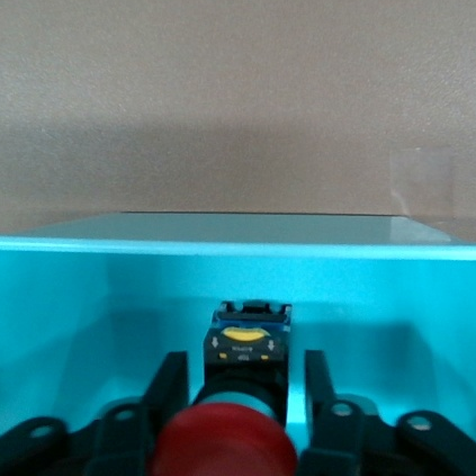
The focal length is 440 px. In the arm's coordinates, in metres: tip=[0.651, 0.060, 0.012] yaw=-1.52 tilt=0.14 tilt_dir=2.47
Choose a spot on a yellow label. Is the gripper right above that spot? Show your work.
Yellow label: pixel (241, 335)
Going straight down, the gripper lands at: (256, 338)
Gap right in the image ≈ 0.001 m
Gap up in the image ≈ 0.021 m
Image right, in the arm's axes = (cos(yaw), sin(yaw)) = (cos(-1.52), sin(-1.52)) = (0.051, -0.999)
Image up, in the arm's axes = (-sin(yaw), cos(yaw)) = (0.999, 0.051)
Move = gap right × image right + gap up × image up = 0.001 × (0.051, -0.999) + 0.021 × (0.999, 0.051) = (0.021, 0.000) m
Goal = tip + move = (0.651, 0.060) + (0.021, 0.000) = (0.672, 0.060) m
Distance to move = √(0.021² + 0.000²) = 0.021 m
Lined up (within 0.02 m)? 0.021 ≥ 0.02, so no
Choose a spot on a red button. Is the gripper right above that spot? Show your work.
Red button: pixel (225, 445)
Going straight down, the gripper lands at: (256, 338)
Gap right in the image ≈ 0.004 m
Gap up in the image ≈ 0.015 m, ignoring height (the point only appears below the landing spot because of the viewpoint)
Image right, in the arm's axes = (cos(yaw), sin(yaw)) = (cos(-1.52), sin(-1.52)) = (0.051, -0.999)
Image up, in the arm's axes = (-sin(yaw), cos(yaw)) = (0.999, 0.051)
Move = gap right × image right + gap up × image up = 0.004 × (0.051, -0.999) + 0.015 × (0.999, 0.051) = (0.015, -0.003) m
Goal = tip + move = (0.651, 0.060) + (0.015, -0.003) = (0.666, 0.057) m
Distance to move = √(0.015² + (-0.003)²) = 0.015 m
Lined up (within 0.02 m)? 0.015 < 0.02, so yes
